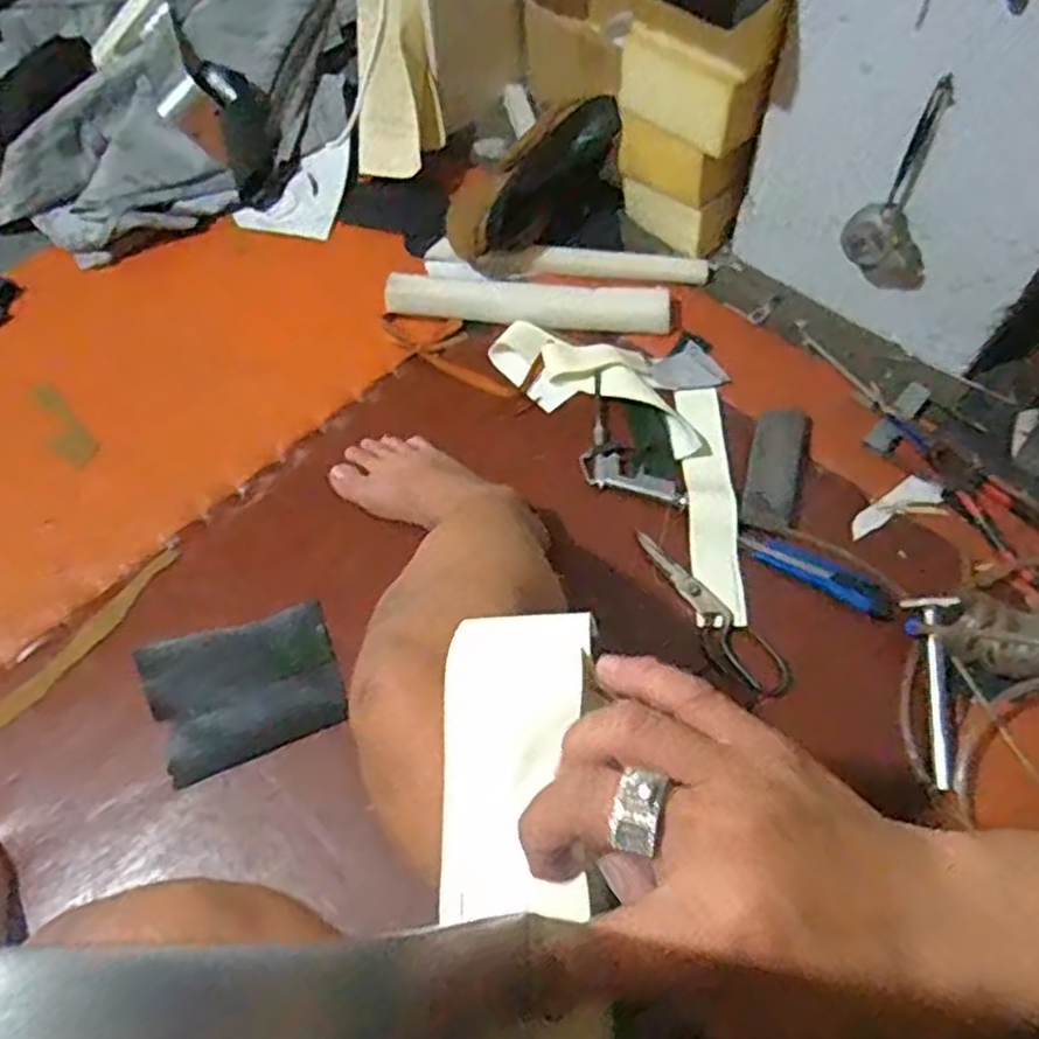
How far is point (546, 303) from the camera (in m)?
0.951
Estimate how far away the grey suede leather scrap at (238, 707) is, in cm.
75.5
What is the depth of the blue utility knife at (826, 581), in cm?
79.9
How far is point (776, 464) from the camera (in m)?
0.838
